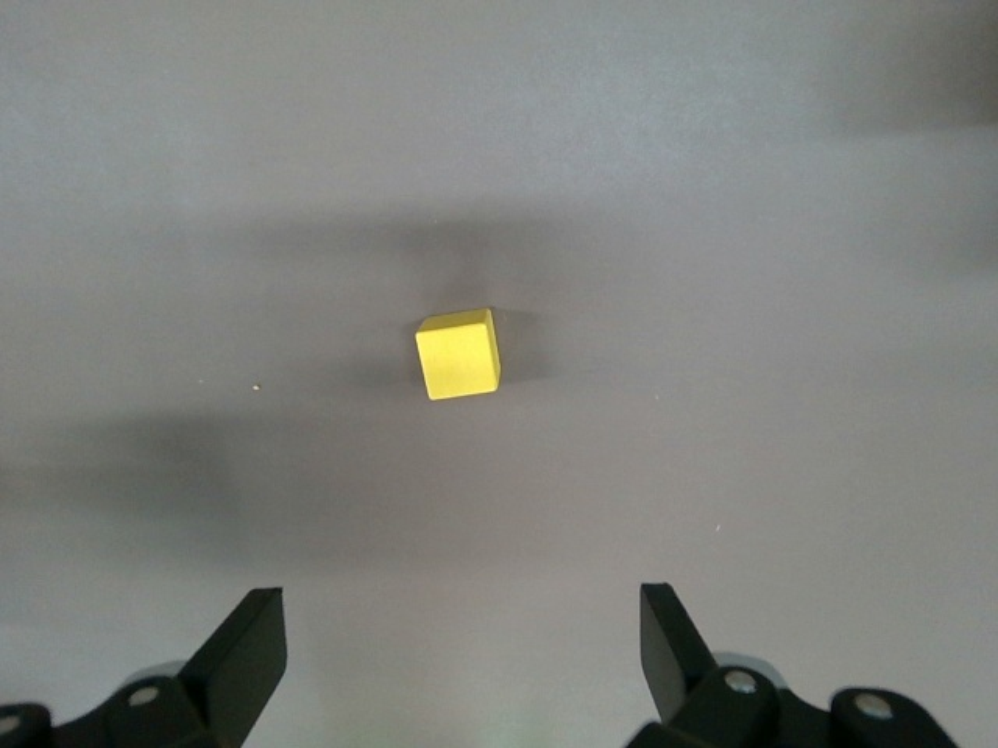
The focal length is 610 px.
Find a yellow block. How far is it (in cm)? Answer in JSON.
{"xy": [459, 351], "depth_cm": 41.4}
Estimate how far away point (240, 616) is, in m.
0.134
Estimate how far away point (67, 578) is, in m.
0.552
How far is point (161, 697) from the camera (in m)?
0.103
